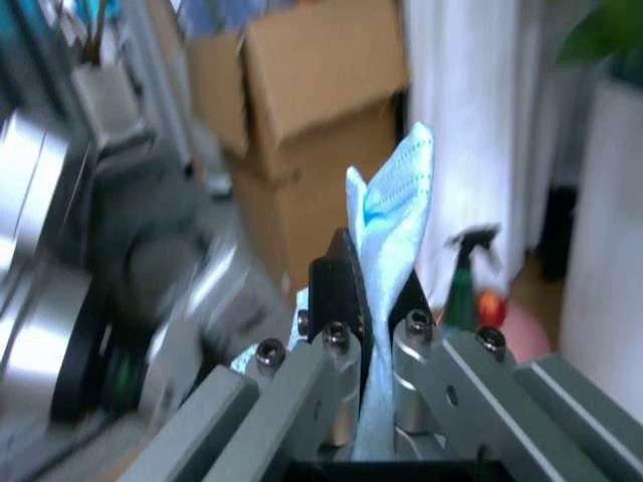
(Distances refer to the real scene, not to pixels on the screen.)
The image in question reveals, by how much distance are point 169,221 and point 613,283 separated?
1.519 metres

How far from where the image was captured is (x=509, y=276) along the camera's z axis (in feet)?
2.591

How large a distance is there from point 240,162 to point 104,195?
1428mm

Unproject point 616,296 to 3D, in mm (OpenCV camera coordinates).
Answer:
(438, 59, 464)

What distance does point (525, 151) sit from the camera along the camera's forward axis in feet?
2.087

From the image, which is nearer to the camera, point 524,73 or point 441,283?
point 524,73

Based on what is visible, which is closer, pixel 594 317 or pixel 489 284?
pixel 594 317

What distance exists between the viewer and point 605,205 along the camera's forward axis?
0.459 metres

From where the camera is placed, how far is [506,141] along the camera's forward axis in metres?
0.588

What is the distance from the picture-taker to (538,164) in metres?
0.752

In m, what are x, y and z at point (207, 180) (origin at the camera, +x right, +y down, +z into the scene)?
(-0.543, -0.234, 1.593)

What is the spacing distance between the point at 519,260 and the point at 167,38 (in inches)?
65.42

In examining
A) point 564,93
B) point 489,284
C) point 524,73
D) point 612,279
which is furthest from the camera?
point 564,93

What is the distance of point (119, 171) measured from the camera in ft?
6.864

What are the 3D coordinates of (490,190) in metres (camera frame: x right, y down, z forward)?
(0.344, -0.079, 0.634)

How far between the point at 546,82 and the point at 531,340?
378 millimetres

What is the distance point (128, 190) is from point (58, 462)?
140.4 centimetres

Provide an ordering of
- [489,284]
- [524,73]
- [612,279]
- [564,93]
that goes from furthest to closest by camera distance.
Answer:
[564,93] → [489,284] → [524,73] → [612,279]

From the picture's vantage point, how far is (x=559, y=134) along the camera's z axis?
869mm

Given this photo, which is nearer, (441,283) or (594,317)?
(594,317)

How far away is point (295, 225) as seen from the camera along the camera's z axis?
738 mm

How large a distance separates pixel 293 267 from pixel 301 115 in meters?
0.276

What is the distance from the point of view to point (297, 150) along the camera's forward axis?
2.256ft
